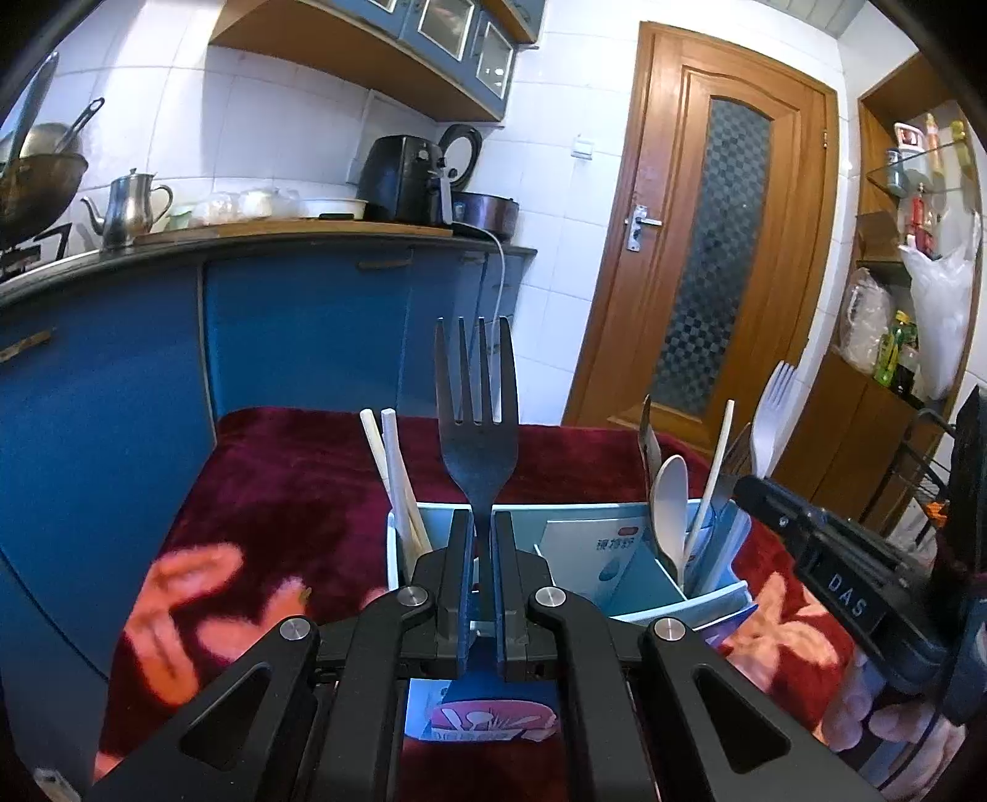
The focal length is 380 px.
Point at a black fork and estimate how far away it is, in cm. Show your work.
Location: (478, 449)
Opposite edges: (447, 470), (514, 466)
Size in pixels = √((514 − 447)² + (470 − 466)²) = 67 px
Real size ≈ 2.3 cm
Distance = focal length × real size / size in pixels = 380 × 2.3 / 67 = 13.0 cm
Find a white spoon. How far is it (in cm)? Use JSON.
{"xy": [670, 494], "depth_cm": 16.4}
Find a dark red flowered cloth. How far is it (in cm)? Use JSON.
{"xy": [276, 533], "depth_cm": 23.9}
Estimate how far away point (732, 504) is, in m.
0.187
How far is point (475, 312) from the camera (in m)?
1.131
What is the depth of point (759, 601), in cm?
25.3
